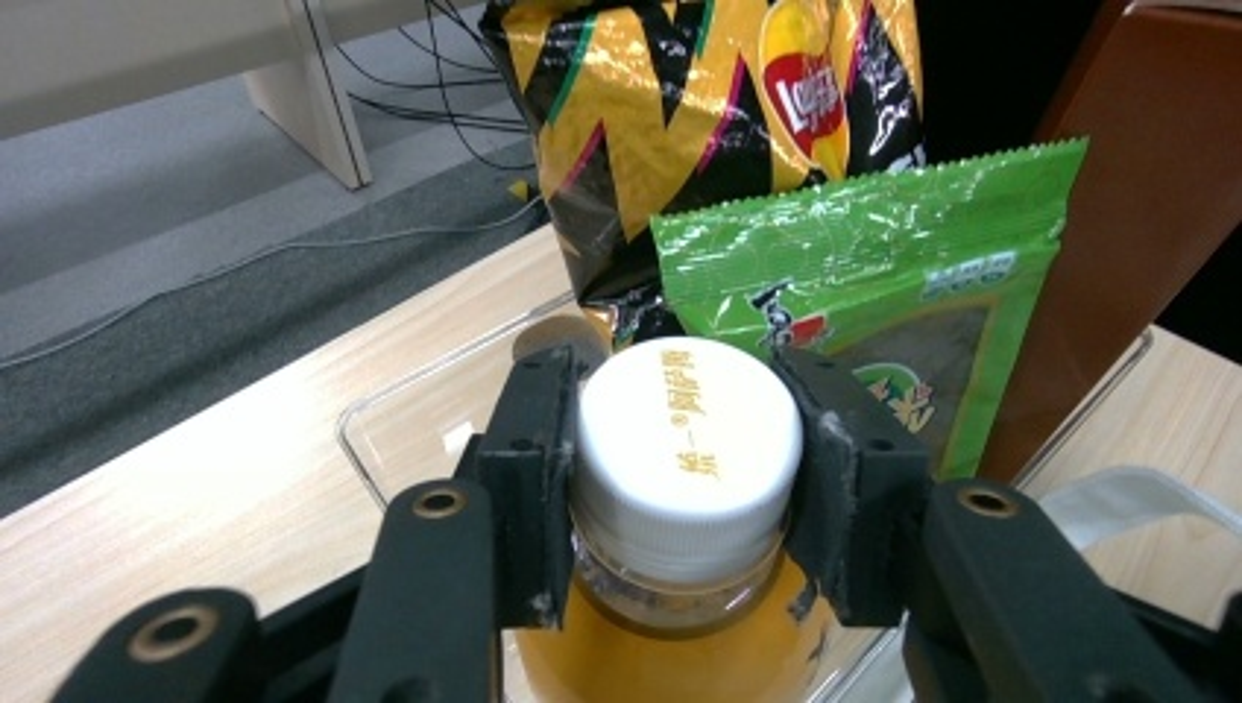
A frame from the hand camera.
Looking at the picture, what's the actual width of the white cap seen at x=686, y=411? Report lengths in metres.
It measures about 0.03 metres.
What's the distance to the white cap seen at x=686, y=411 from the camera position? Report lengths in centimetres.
Estimated at 8 centimetres.
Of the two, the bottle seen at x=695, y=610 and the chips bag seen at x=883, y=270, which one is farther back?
The farther one is the chips bag.
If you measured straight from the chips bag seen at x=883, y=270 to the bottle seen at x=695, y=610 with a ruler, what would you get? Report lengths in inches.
Around 4 inches.
